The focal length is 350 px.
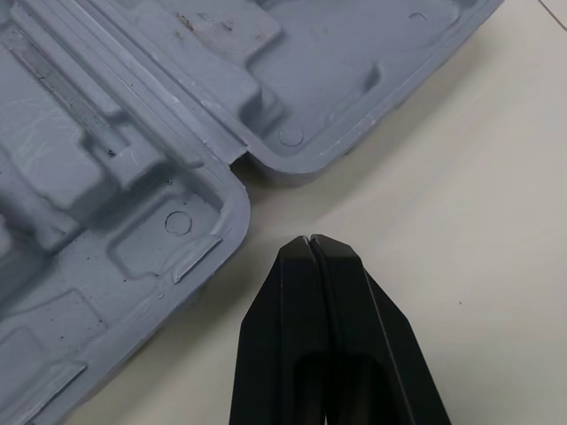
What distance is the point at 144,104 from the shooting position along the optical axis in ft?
0.325

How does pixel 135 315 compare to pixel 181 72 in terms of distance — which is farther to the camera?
pixel 181 72

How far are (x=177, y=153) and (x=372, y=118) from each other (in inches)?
2.19

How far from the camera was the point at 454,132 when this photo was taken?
128mm

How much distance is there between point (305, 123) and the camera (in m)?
0.118

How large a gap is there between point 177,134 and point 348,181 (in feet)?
0.190

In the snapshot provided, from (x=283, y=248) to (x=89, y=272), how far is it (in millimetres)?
58

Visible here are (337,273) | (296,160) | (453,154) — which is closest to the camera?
(337,273)

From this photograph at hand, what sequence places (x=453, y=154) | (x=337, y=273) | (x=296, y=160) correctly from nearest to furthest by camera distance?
1. (x=337, y=273)
2. (x=296, y=160)
3. (x=453, y=154)

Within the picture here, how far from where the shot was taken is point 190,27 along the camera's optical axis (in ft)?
0.396

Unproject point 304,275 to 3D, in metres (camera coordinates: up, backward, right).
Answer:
(-0.012, -0.070, 0.004)

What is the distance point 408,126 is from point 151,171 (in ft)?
0.300

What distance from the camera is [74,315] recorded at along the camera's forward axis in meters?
0.093

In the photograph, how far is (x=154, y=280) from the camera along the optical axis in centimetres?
9.5

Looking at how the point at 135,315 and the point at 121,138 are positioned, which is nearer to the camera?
the point at 135,315

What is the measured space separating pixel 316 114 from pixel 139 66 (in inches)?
2.27

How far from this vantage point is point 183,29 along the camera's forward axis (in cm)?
11.6

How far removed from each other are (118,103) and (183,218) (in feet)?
0.131

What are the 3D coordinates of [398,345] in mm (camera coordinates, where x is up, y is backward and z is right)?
(-22, -59, 20)

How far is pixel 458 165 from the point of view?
0.407 feet

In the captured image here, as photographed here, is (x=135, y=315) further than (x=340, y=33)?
No

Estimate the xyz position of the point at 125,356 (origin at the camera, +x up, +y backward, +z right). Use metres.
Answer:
(-0.029, -0.072, -0.033)

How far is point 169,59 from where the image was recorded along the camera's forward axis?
10.7 cm
